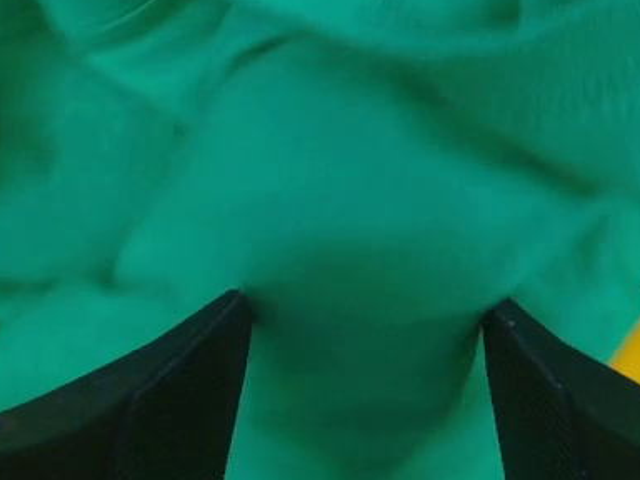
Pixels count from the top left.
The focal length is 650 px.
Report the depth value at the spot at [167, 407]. 0.091 m
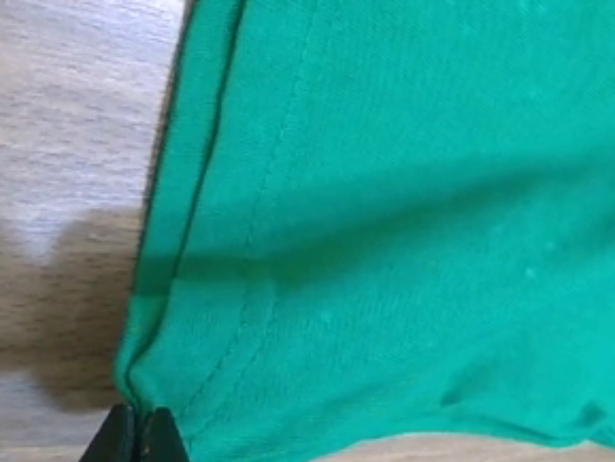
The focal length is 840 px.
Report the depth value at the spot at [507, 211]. 0.209 m
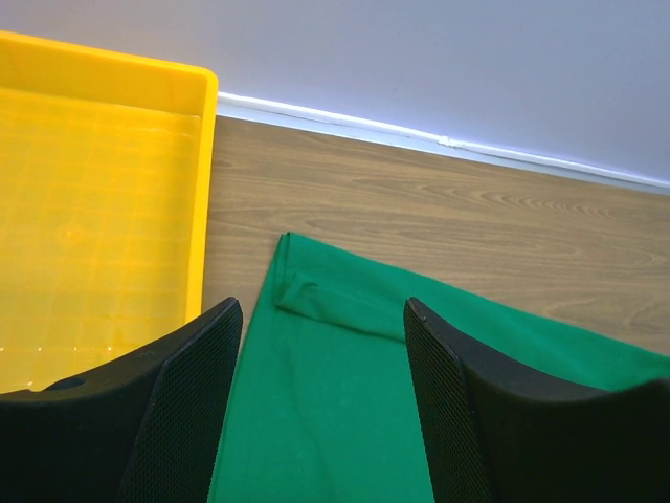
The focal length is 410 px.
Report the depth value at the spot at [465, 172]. 0.591 m
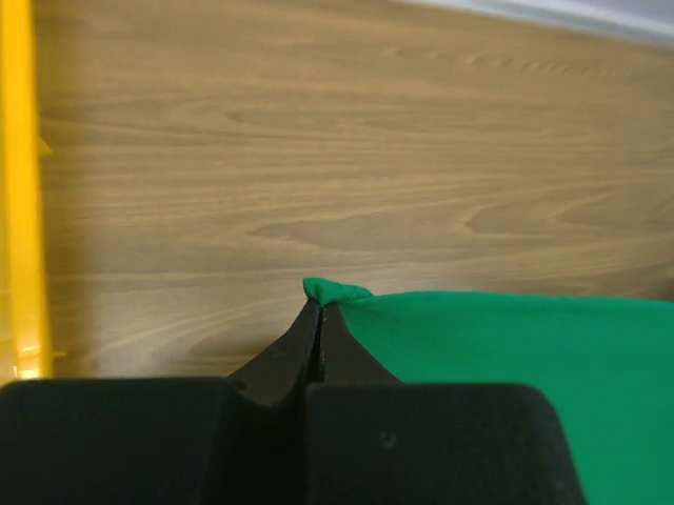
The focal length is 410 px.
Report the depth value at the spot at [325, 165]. 0.331 m
